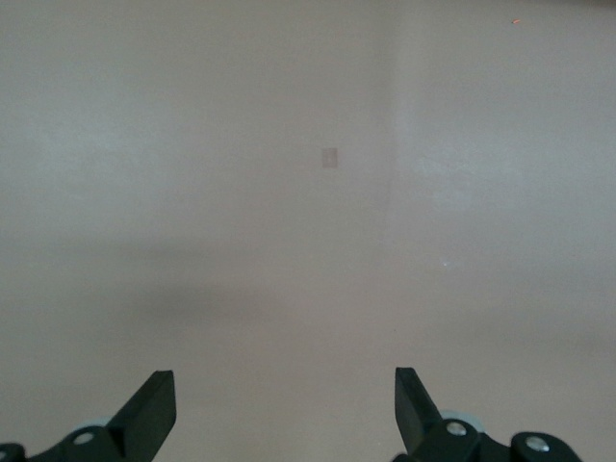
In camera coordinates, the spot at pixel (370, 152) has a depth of 22.2 in.
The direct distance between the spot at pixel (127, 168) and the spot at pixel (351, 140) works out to 13.5 in.
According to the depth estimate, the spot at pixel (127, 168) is 22.3 in from the camera.
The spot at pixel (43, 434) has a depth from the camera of 24.2 in.
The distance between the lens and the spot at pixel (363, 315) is 23.4 in.
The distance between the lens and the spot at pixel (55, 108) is 21.8 in.
